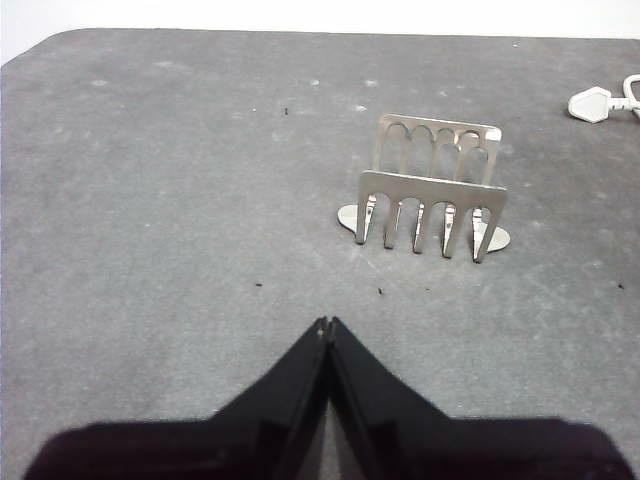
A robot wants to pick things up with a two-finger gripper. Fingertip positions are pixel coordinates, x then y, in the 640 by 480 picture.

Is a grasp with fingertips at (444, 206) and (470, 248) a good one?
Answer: Yes

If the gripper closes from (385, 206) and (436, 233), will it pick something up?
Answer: No

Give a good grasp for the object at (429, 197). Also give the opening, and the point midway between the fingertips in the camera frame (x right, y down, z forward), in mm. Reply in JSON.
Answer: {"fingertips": [[440, 234], [442, 213]], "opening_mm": 22, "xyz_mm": [70, -10, 278]}

